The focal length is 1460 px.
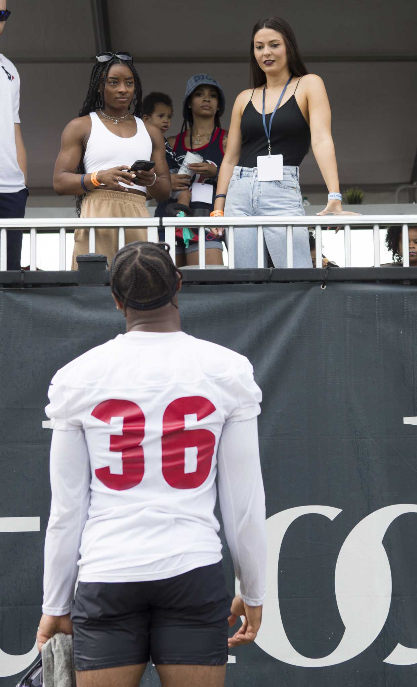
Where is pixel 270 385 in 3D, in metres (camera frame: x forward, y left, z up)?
(5.82, -0.25, -0.17)

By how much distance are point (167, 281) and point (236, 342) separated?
2.47 metres

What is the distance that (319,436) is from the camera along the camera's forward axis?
5770 mm

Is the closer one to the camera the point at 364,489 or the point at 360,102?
the point at 364,489

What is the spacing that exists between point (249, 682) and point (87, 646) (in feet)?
8.26

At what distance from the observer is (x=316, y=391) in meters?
5.81

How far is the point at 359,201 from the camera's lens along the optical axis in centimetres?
1438

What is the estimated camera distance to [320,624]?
219 inches

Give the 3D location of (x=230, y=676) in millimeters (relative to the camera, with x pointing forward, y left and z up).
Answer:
(5508, -81, -1257)

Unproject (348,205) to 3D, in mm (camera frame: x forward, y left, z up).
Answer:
(13844, -1331, 1314)

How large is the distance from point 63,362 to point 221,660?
2802 mm

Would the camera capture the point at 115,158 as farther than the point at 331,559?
Yes

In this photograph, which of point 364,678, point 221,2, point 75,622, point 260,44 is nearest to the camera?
point 75,622

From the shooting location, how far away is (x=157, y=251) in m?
3.52

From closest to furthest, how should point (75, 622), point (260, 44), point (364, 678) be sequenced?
point (75, 622) < point (364, 678) < point (260, 44)

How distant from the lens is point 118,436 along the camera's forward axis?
3209 mm

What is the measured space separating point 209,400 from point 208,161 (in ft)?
15.3

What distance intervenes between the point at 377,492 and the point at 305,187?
10202 millimetres

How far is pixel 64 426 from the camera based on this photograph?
3.29 meters

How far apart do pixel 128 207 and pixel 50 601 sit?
11.9 ft

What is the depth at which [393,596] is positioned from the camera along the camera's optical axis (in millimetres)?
5590

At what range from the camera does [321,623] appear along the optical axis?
5.58 meters

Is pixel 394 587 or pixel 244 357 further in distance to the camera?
pixel 394 587
